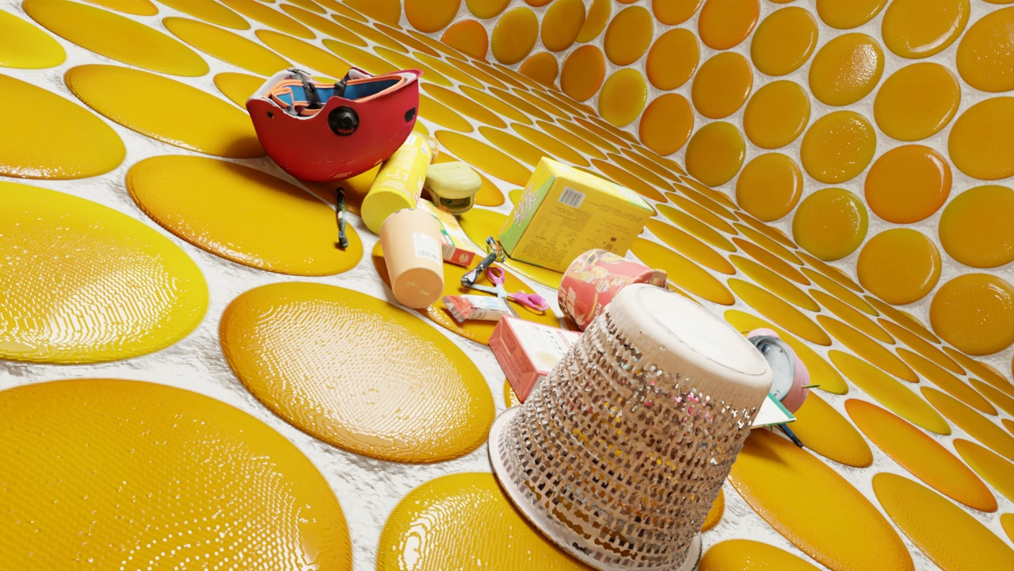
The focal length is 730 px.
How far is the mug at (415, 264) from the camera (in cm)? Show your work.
Edges: (402, 208), (427, 307)
True size parallel to the image plane ≈ 12.2 cm
Size in pixels = √((427 - 402)² + (307 - 208)²) = 102 px
Depth = focal length · true size / size in pixels = 730 · 12.2 / 102 = 87.3 cm
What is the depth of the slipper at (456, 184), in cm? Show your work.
Edges: (424, 186), (481, 186)
True size parallel to the image plane ≈ 9.2 cm
Size in pixels = 481 - 424 = 57 px
Depth = focal length · true size / size in pixels = 730 · 9.2 / 57 = 117.8 cm
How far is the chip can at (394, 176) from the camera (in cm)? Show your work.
Edges: (425, 136), (373, 233)
True size parallel to the image plane ≈ 15.8 cm
Size in pixels = √((425 - 373)² + (233 - 136)²) = 110 px
Depth = focal length · true size / size in pixels = 730 · 15.8 / 110 = 104.9 cm
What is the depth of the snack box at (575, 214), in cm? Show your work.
Edges: (516, 204), (629, 248)
True size parallel to the image plane ≈ 19.9 cm
Size in pixels = √((629 - 516)² + (248 - 204)²) = 121 px
Depth = focal length · true size / size in pixels = 730 · 19.9 / 121 = 120.1 cm
